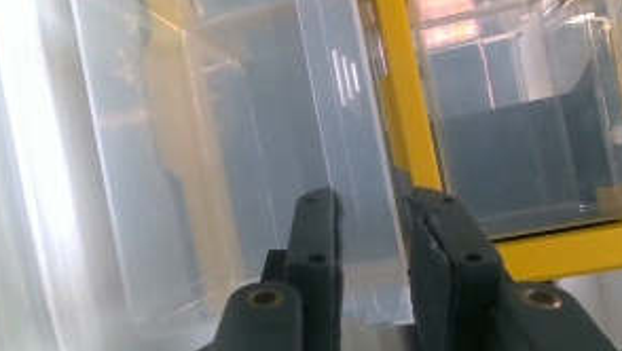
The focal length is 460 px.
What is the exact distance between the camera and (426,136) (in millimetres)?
190

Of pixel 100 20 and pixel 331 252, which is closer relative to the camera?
pixel 331 252

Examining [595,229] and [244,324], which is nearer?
[244,324]

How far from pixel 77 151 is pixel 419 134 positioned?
0.421ft

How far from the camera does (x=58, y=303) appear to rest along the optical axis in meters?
0.138

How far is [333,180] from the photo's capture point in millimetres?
88

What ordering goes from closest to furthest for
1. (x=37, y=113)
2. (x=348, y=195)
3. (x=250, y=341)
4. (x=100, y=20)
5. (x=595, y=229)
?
1. (x=250, y=341)
2. (x=348, y=195)
3. (x=100, y=20)
4. (x=37, y=113)
5. (x=595, y=229)

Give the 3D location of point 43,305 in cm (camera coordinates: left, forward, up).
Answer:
(7.6, 13.3, -3.7)

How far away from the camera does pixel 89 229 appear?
157 mm

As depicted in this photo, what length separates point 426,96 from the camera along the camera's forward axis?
203 millimetres

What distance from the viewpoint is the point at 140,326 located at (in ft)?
0.552

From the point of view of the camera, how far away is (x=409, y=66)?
0.629 feet

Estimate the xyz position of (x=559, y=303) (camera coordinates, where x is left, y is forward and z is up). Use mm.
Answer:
(-37, 66, -19)

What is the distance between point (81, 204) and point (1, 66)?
0.152 feet

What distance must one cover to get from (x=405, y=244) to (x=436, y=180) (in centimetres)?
10.6

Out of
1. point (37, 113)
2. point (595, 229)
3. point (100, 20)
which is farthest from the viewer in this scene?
point (595, 229)

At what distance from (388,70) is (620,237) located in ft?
0.376

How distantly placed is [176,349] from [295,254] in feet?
0.431

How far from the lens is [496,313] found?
0.070 m

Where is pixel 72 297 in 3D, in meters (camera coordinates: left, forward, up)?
(0.074, 0.144, -0.038)

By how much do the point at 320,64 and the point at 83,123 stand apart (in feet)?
0.372

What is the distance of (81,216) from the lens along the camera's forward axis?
15.3 cm
